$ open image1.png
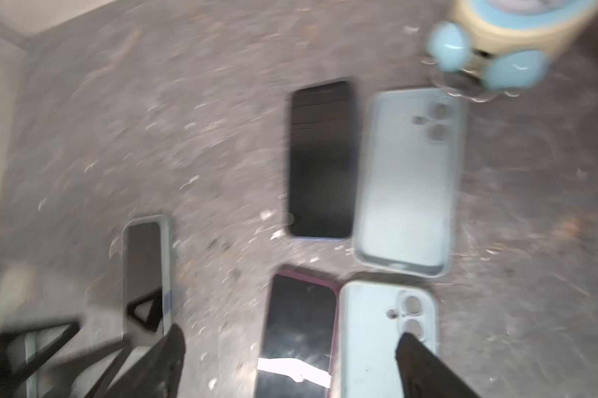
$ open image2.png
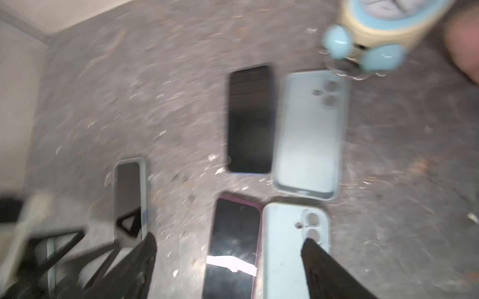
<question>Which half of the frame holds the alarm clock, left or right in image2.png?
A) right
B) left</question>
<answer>A</answer>
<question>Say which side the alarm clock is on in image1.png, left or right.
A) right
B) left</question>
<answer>A</answer>
